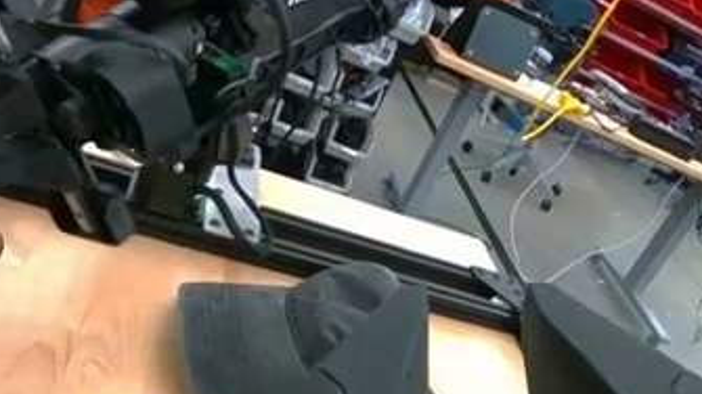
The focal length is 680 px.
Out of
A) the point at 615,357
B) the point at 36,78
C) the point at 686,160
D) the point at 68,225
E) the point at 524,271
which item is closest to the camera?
the point at 615,357

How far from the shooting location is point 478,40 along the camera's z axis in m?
2.17

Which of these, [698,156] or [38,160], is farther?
[698,156]

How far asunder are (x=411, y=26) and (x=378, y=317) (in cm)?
209.0

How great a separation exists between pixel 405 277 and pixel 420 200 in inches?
88.00

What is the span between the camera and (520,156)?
402.2 cm

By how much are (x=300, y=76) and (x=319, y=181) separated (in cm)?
41.2

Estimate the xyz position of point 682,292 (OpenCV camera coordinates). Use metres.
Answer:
(1.733, 0.499, 3.408)

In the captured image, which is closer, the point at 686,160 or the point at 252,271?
the point at 252,271

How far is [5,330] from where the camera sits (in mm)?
436

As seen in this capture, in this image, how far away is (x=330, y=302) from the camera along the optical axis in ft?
1.64

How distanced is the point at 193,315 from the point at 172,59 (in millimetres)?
173

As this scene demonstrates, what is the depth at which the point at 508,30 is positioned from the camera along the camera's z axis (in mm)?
2176

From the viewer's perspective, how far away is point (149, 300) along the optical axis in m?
0.51

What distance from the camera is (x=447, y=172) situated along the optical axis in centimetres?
345.7

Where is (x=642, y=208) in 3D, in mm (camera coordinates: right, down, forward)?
(1919, 76, 4315)

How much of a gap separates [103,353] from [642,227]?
13.123 feet

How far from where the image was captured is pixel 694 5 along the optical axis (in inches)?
184.72

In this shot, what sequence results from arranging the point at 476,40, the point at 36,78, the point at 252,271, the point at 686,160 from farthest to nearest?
the point at 686,160
the point at 476,40
the point at 252,271
the point at 36,78

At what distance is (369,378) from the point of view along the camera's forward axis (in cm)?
7.2

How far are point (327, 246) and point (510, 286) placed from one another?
0.682ft

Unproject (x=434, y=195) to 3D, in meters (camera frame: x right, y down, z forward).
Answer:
(0.399, -0.005, 3.161)

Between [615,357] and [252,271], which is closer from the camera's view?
[615,357]
